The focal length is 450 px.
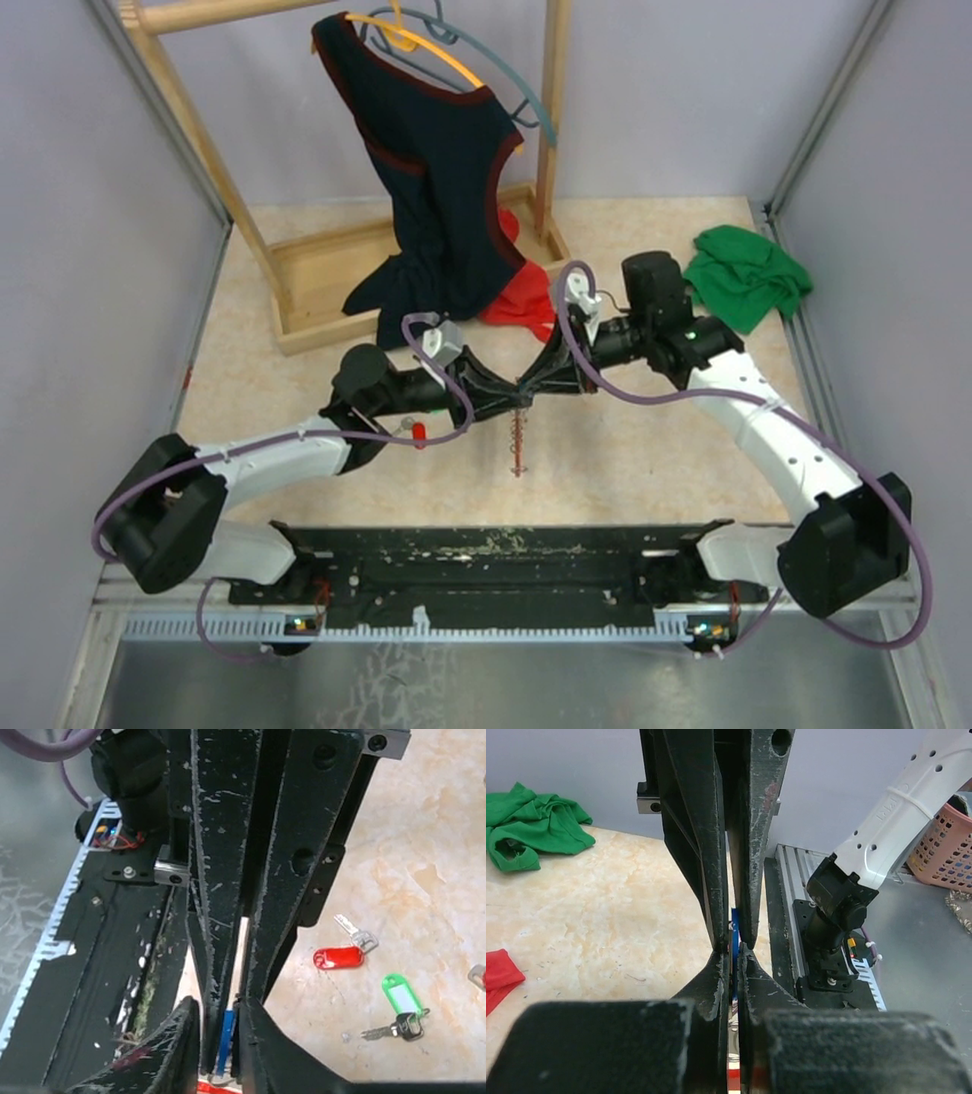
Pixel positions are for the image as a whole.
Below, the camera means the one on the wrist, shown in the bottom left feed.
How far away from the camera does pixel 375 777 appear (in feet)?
1.91

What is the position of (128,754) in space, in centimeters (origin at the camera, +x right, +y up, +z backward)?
(-11.4, 15.5, -45.5)

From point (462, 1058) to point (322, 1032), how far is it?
118mm

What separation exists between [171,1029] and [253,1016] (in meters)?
0.02

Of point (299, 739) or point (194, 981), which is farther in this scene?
point (194, 981)

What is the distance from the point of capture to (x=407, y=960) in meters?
0.43

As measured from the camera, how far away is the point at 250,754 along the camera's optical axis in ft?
0.44

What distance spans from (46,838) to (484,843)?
527 mm

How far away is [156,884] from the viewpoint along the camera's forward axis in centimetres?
51.9

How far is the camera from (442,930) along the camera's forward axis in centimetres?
44.6

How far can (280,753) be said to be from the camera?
14.0cm

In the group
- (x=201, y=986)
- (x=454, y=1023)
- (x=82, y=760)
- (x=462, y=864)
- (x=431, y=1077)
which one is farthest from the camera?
(x=82, y=760)

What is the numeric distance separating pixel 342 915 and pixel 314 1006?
106 mm

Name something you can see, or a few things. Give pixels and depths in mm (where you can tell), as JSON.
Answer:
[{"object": "red strip", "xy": [216, 1092]}, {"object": "blue key", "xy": [224, 1038], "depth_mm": 146}, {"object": "green key", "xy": [399, 999], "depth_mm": 406}, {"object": "red key", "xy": [339, 956], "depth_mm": 435}]

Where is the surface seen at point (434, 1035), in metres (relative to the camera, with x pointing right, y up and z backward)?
(0.167, -0.108, -0.386)

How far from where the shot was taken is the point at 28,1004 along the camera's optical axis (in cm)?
44.2

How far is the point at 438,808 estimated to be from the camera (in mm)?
541

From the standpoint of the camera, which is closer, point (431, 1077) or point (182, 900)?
point (431, 1077)
